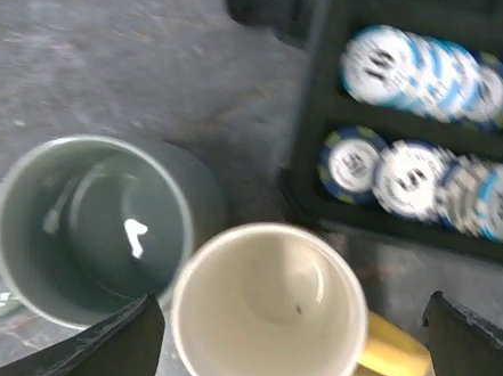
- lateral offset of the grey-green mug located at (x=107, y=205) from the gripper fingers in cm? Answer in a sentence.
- The TCP must translate sideways to align with the grey-green mug located at (x=107, y=205), by 11.4 cm left.
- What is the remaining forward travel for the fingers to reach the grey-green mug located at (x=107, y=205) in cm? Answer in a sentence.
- The axial distance from the jaws to the grey-green mug located at (x=107, y=205) is 12.8 cm.
